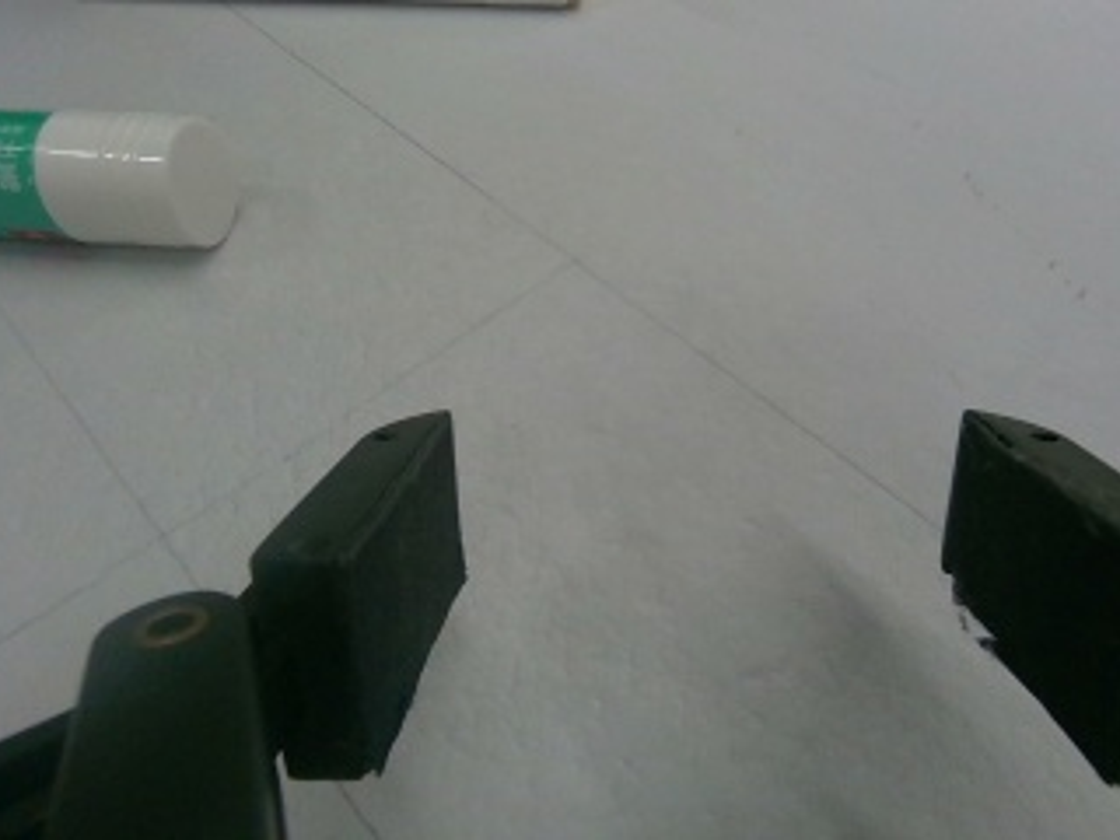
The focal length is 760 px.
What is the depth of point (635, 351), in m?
0.147
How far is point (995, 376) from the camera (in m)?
0.146
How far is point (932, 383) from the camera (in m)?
0.145
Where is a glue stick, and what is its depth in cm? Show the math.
Position in the image: (68, 176)
Endpoints: (64, 240), (67, 114)
Size in the image = sqrt((67 - 64)**2 + (240 - 114)**2) = 126 px
True size ~ 2.4 cm
Depth = focal length * true size / size in the image = 760 * 2.4 / 126 = 14.5 cm
